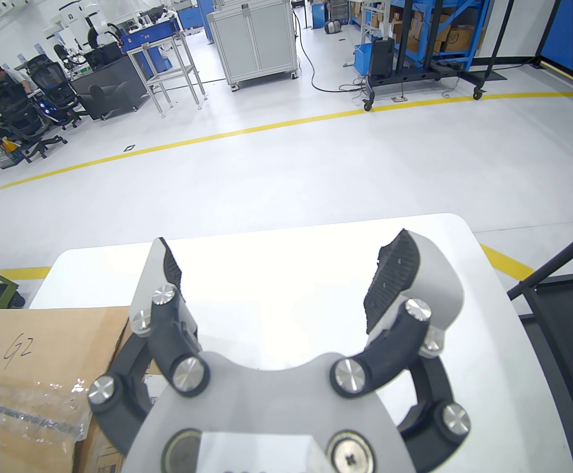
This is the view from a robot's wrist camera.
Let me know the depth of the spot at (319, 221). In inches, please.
Looks like 49 inches.

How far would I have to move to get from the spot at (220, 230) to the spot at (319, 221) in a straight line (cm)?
The distance is about 62 centimetres.

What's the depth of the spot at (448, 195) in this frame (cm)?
I'd say 117 centimetres.

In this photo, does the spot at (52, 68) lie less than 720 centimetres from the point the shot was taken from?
yep

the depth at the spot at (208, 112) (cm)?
Somewhere near 260 centimetres.

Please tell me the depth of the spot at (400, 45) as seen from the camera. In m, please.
The depth is 1.73 metres.

